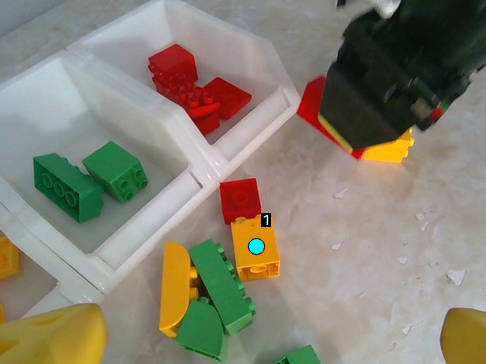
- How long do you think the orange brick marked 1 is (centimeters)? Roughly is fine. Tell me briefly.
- About 5 cm, I think.
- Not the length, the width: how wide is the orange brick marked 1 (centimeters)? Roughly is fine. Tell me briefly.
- roughly 3 cm
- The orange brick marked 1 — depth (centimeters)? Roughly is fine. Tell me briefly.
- 25 cm or so.
